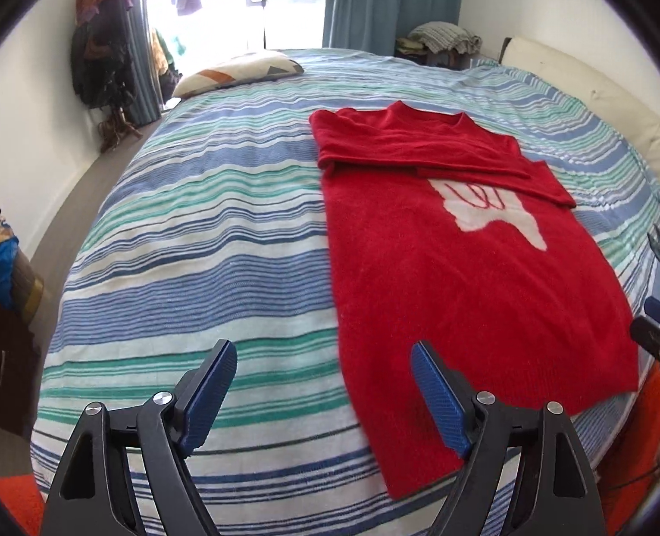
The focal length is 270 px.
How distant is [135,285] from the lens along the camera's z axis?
0.557 feet

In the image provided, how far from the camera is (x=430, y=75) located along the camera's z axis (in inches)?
36.55

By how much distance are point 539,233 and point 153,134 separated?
0.62m

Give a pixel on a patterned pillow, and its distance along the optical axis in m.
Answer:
(239, 75), 0.573 m

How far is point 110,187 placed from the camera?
107.0 cm

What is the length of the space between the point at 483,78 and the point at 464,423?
176.2 centimetres

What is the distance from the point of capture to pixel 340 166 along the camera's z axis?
0.28 metres

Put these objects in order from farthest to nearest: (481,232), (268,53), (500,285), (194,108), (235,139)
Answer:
(268,53) > (194,108) > (235,139) > (481,232) > (500,285)

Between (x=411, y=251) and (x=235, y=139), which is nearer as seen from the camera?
(x=411, y=251)

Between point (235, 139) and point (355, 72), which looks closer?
point (235, 139)

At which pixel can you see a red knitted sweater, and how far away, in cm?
(468, 297), 16.3 cm

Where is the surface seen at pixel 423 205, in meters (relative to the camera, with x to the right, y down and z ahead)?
(0.087, -0.058, 0.232)

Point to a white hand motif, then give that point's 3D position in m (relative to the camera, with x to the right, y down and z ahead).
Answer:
(494, 210), at (0.169, -0.059, 0.231)

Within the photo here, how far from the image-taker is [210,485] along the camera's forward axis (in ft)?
0.29

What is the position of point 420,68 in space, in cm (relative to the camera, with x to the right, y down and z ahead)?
(48.9, -106.4, 105.7)

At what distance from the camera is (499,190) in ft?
0.84

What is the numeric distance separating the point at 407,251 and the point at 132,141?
2234mm

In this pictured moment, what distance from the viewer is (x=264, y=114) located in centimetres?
39.8

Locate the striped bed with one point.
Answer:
[205,253]

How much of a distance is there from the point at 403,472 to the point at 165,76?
3001mm

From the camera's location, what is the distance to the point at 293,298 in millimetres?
172
